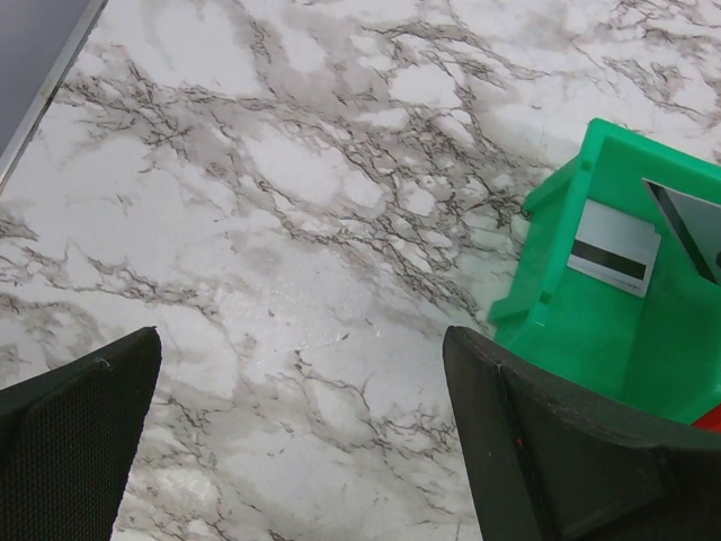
1. How far back from the lens is the grey credit card near x=695, y=220? A rough figure will do.
26 centimeters
2. In terms of depth, which comes first from the camera: the marble table near x=294, y=169 or the spot at pixel x=142, y=395?
the spot at pixel x=142, y=395
3. Which one is more in the foreground, the spot at pixel x=88, y=494 or the spot at pixel x=167, y=271?
the spot at pixel x=88, y=494
4. How far does the spot at pixel x=113, y=300 lie from the point of view of this shot? A rough figure will do.
33 centimeters
5. For this image, determine the depth of the spot at pixel x=222, y=410. A rough figure will do.
33 centimeters
6. What's the camera depth reading for the spot at pixel x=662, y=77? A rough figure will do.
43 centimeters
